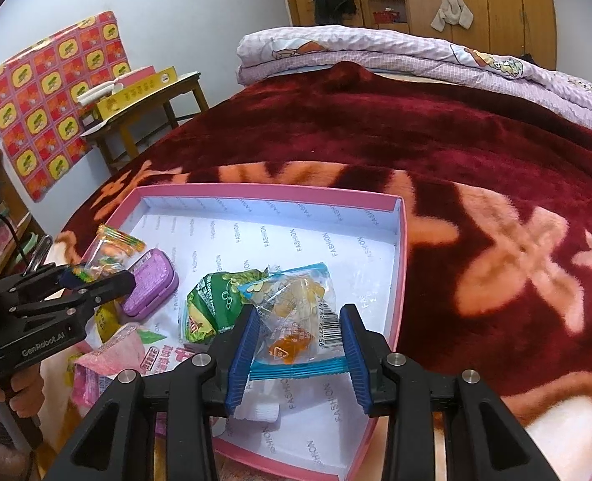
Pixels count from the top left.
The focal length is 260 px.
Range to the surface at (303,108)?
about 41.6 cm
The surface at (216,134) is how far from the camera?
about 42.0 cm
What's nearer the camera in this picture, the surface at (388,354) or the surface at (233,38)?
the surface at (388,354)
